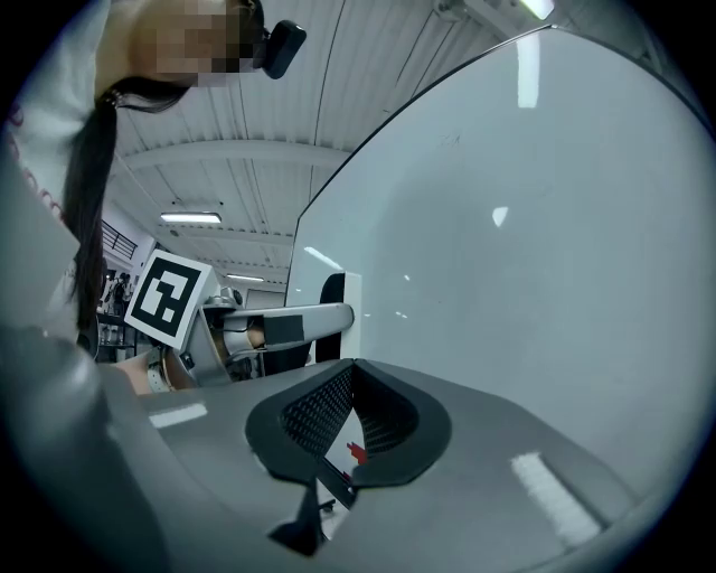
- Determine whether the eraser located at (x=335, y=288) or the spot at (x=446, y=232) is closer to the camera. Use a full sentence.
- Checking the eraser located at (x=335, y=288) against the spot at (x=446, y=232), the one with less depth is the eraser located at (x=335, y=288).
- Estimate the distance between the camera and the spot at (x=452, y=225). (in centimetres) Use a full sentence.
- In this image, the depth of the spot at (x=452, y=225) is roughly 19.7 centimeters.
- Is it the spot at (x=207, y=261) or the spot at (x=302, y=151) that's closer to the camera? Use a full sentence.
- From the camera's viewpoint, the closer of the spot at (x=207, y=261) and the spot at (x=302, y=151) is the spot at (x=302, y=151).
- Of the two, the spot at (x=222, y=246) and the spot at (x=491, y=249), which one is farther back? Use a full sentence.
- Of the spot at (x=222, y=246) and the spot at (x=491, y=249), the one with the larger depth is the spot at (x=222, y=246).
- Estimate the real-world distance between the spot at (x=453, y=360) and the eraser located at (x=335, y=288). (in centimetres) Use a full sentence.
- distance from the spot at (x=453, y=360) to the eraser located at (x=335, y=288) is roughly 15.5 centimeters
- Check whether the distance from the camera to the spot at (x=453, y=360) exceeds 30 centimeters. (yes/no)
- No
